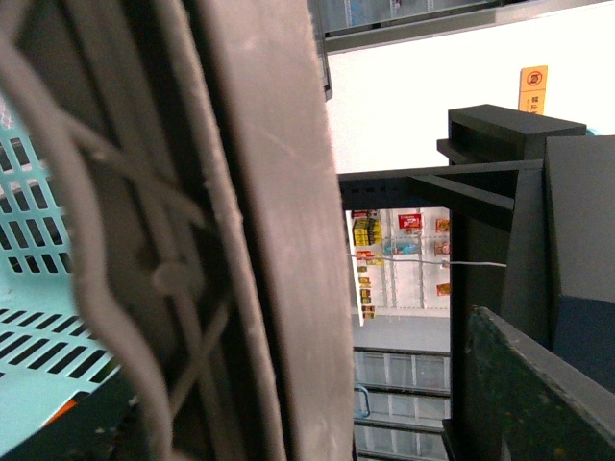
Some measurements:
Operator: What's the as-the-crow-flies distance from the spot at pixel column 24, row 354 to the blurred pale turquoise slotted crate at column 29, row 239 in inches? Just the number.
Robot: 3.6
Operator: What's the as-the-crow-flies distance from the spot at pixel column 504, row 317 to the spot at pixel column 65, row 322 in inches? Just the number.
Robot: 12.7
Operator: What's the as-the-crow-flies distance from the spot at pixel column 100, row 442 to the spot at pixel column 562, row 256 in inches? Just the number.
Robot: 11.5
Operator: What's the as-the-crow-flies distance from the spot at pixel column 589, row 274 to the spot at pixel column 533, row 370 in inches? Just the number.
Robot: 8.5
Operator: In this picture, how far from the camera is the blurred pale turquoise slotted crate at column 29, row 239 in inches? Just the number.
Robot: 11.5
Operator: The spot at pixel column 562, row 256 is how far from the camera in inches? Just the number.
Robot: 10.5
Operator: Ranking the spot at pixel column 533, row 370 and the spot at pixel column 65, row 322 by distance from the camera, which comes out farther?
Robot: spot at pixel column 65, row 322
